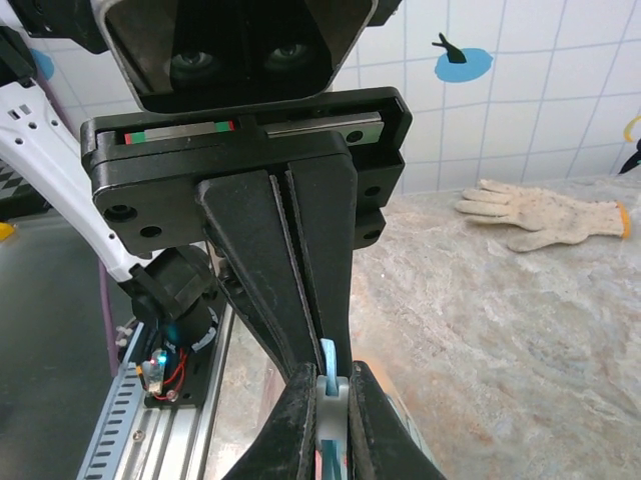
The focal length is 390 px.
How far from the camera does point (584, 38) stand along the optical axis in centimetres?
56.1

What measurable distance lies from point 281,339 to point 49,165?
13.95 inches

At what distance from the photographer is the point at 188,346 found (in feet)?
1.56

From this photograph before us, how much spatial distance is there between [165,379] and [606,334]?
51.4 cm

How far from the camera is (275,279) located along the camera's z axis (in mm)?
106

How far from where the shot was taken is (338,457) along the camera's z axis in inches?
3.54

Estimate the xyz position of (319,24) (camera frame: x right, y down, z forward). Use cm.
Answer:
(-0.1, -4.6, 8.4)

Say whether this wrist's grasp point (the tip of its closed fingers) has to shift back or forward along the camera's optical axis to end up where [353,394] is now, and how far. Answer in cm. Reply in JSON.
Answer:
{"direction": "back", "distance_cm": 1.9}

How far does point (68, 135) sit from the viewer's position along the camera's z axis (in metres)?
0.37

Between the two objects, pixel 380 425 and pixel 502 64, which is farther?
pixel 502 64

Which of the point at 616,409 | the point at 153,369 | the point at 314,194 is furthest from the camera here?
the point at 153,369

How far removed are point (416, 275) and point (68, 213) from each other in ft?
1.37

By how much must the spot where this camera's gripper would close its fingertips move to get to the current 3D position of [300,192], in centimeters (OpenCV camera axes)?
(-0.9, -4.8, 1.7)

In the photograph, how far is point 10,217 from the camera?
0.76m

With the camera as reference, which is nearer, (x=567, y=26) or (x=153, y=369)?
(x=153, y=369)

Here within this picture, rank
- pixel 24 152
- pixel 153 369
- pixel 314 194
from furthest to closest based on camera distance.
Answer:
pixel 153 369
pixel 24 152
pixel 314 194

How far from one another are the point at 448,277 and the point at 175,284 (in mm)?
349

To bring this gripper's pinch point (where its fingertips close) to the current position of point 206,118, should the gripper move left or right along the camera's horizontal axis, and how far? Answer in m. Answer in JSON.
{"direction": "left", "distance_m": 0.038}

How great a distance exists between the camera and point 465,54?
576 mm

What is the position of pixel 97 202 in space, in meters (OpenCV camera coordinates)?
(-0.061, -0.010, 0.105)

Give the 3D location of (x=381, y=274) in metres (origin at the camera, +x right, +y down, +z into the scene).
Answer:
(0.080, 0.048, 0.555)

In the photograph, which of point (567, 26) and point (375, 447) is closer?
point (375, 447)

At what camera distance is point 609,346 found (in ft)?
1.43

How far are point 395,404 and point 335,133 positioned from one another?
36.7cm

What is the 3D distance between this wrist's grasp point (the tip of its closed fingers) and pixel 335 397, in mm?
4

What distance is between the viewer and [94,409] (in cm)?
45.5

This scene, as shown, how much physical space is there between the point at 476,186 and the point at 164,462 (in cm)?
60.4
